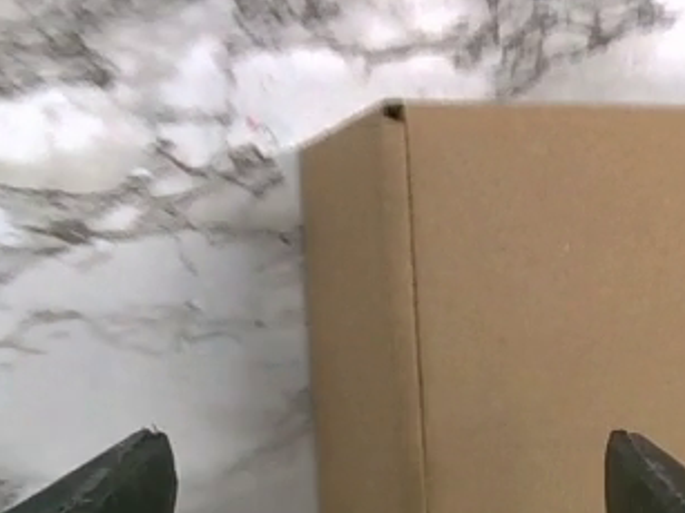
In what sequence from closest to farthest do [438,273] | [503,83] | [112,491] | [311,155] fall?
[112,491]
[438,273]
[311,155]
[503,83]

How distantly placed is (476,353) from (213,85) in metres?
0.09

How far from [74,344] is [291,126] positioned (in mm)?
68

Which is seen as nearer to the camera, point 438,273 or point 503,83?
point 438,273

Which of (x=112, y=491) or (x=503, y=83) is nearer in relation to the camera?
(x=112, y=491)

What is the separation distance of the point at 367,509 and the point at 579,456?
45 mm

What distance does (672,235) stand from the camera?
0.652 feet

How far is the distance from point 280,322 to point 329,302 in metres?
0.02

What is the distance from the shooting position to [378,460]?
0.19 metres

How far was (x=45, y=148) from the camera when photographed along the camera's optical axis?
0.685 feet

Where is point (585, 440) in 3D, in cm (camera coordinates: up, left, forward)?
(-3.7, -4.9, 19.0)

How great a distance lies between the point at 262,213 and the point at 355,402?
0.168 ft

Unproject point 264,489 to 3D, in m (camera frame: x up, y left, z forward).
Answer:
(-0.054, 0.018, 0.221)

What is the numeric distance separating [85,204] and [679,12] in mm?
167

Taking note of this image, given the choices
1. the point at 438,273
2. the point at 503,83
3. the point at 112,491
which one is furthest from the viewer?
the point at 503,83

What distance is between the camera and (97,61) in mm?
213

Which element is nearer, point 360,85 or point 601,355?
point 601,355

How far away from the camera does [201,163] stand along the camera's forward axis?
8.65 inches

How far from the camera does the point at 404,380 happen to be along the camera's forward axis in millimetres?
178

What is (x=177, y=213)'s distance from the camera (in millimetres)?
217

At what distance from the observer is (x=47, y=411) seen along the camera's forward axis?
8.13 inches

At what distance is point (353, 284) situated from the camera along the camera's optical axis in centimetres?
19.5

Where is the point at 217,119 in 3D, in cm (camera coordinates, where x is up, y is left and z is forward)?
(3.0, 2.7, 22.1)
